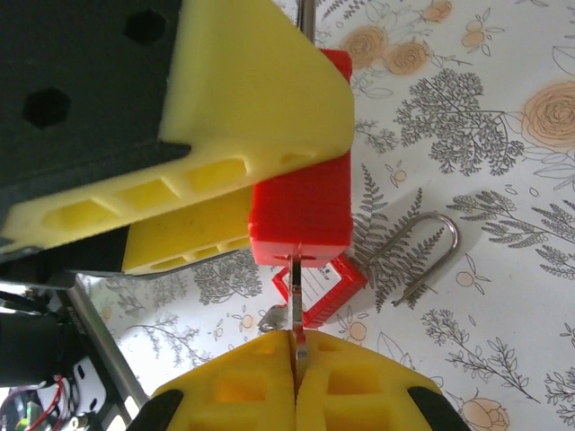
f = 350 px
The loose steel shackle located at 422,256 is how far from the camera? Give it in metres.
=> It's 0.202 metres away.
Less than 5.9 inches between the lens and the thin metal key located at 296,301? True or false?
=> True.
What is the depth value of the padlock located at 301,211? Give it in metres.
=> Approximately 0.067 metres.
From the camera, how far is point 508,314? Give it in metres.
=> Maybe 0.172 metres.
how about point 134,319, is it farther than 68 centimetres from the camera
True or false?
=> False.
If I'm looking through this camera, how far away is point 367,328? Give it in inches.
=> Estimated at 8.1 inches.
